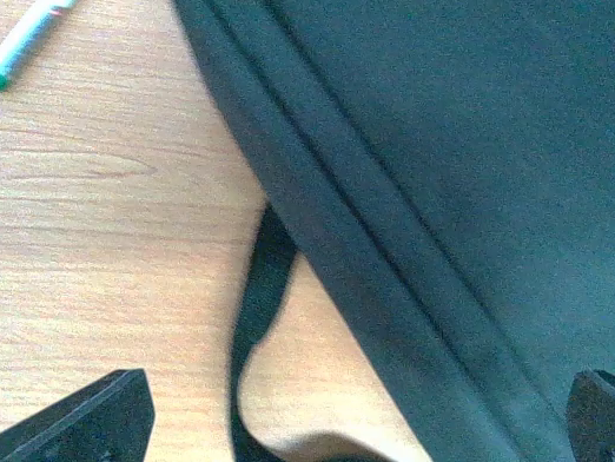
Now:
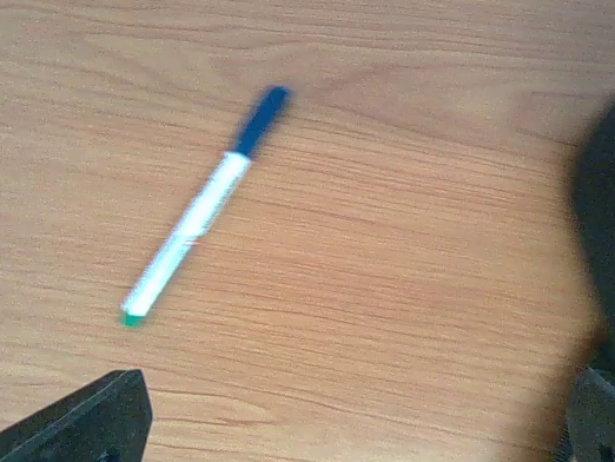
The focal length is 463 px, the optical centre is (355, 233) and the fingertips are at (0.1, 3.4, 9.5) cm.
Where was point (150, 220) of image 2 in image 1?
[10, 4]
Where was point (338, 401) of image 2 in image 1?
[208, 150]
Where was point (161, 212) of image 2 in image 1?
out of view
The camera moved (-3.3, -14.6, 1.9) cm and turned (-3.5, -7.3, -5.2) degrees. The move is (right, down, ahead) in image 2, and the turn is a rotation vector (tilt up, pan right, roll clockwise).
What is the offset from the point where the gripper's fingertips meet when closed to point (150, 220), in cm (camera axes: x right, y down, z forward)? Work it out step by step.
Match in image 1: (10, 4)
Lens distortion: small
With the camera's turn undone = (10, 4) rotated by (3.5, 7.3, 5.2) degrees = (106, -39)
Disparity in y = -39 - 220 = -259 px
Pixels from centre = -39 - 233 = -272 px
Depth = (focal length * move down - pixels from centre * move ahead) / disparity = (463 * (-14.6) - (-272) * 1.9) / (-259) = (-6759.8 - (-516.8)) / (-259) = -6243 / (-259) = 24.1 cm
Right of the camera = (x - centre x) * depth / focal length = (150 - 355) * 24.1 / 463 = -10.7 cm
Down from the camera = (y - centre y) * depth / focal length = (220 - 233) * 24.1 / 463 = -0.7 cm
From the fingertips = (right, down, depth) - fingertips = (-10.7, -0.7, 24.1) - (0.1, 3.4, 9.5) = (-10.8, -4.1, 14.6) cm
Is that point where the fingertips would close? no
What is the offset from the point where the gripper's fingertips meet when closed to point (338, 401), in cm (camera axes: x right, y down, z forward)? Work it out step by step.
Match in image 1: (208, 150)
Lens distortion: small
With the camera's turn undone = (208, 150) rotated by (3.5, 7.3, 5.2) degrees = (278, 113)
Disparity in y = 113 - 401 = -288 px
Pixels from centre = 113 - 233 = -120 px
Depth = (focal length * move down - pixels from centre * move ahead) / disparity = (463 * (-14.6) - (-120) * 1.9) / (-288) = (-6759.8 - (-228)) / (-288) = -6531.8 / (-288) = 22.7 cm
Right of the camera = (x - centre x) * depth / focal length = (338 - 355) * 22.7 / 463 = -0.8 cm
Down from the camera = (y - centre y) * depth / focal length = (401 - 233) * 22.7 / 463 = 8.2 cm
From the fingertips = (right, down, depth) - fingertips = (-0.8, 8.2, 22.7) - (0.1, 3.4, 9.5) = (-0.9, 4.8, 13.2) cm
Is that point where the fingertips would close? no
